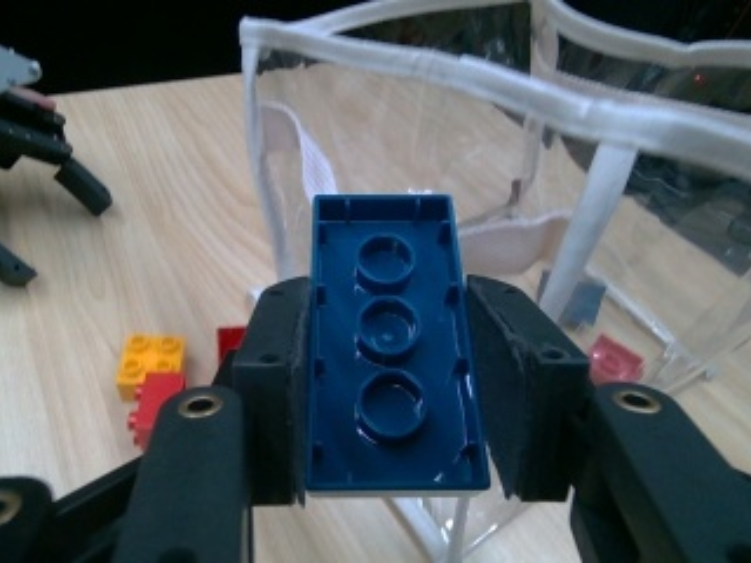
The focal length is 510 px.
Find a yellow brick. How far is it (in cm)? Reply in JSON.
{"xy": [151, 350], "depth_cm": 28.0}
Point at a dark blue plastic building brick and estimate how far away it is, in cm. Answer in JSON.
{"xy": [393, 435], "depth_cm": 7.9}
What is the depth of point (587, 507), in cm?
6.6
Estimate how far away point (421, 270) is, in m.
0.099
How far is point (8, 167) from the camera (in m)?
0.361
